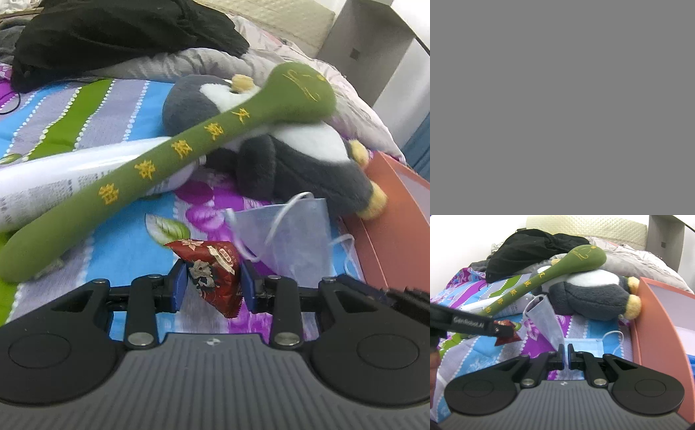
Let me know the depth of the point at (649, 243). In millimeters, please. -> 1275
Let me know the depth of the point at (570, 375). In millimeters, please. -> 181
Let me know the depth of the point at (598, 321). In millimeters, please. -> 283
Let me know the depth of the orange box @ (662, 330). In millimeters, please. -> 122
